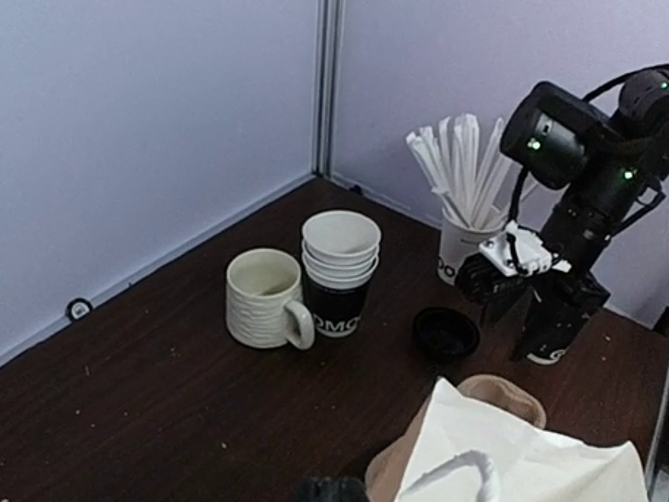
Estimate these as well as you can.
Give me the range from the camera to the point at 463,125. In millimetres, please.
645 millimetres.
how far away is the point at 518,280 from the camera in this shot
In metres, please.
0.351 metres.
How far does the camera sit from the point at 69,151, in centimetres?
54.5 centimetres.
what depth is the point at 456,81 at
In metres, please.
0.747 metres.
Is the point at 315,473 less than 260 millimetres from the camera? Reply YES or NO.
NO.
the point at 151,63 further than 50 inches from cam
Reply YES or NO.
NO.
